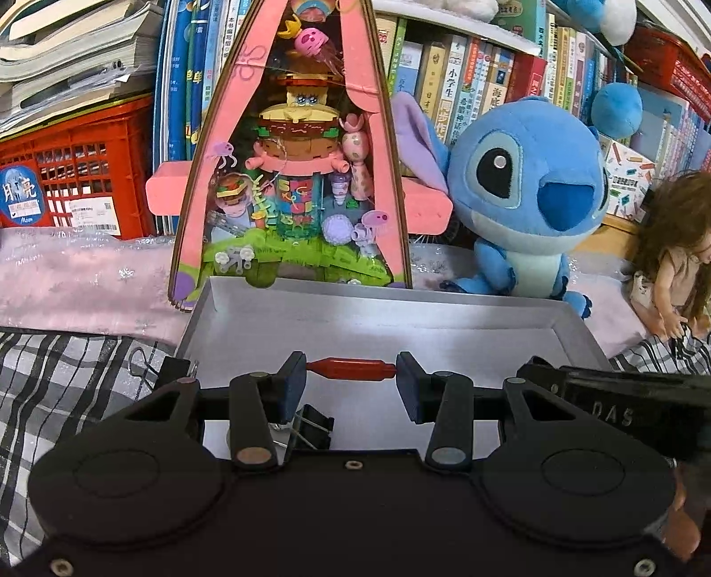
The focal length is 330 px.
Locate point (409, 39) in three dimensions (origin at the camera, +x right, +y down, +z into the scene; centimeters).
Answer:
(5.5, -23.4, 25.9)

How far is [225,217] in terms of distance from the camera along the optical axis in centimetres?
20.6

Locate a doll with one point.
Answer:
(671,266)

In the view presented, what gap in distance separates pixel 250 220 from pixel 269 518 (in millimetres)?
193

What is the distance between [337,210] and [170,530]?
0.633ft

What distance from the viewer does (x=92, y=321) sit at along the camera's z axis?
188mm

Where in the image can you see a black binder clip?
(309, 433)

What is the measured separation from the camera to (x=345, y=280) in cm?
23.1

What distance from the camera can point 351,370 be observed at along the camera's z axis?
0.497 feet

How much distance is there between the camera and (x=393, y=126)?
15.6cm

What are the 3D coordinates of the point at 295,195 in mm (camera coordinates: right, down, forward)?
(-36, -53, 202)

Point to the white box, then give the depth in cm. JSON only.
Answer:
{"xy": [311, 320], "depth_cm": 22.8}

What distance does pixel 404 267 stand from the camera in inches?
8.83

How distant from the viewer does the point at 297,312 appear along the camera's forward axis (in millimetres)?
226

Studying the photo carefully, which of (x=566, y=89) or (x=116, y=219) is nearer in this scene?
(x=116, y=219)

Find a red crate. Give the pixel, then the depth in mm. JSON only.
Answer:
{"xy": [76, 178], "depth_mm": 222}

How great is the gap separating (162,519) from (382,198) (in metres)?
0.182

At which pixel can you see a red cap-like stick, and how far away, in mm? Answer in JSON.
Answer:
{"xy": [351, 369], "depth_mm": 152}

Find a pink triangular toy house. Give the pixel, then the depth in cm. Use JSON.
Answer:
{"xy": [289, 178], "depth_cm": 19.5}

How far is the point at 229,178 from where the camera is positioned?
189 mm

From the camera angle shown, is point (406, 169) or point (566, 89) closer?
point (406, 169)

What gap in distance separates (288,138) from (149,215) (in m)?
0.181

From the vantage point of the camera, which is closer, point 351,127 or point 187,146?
point 351,127
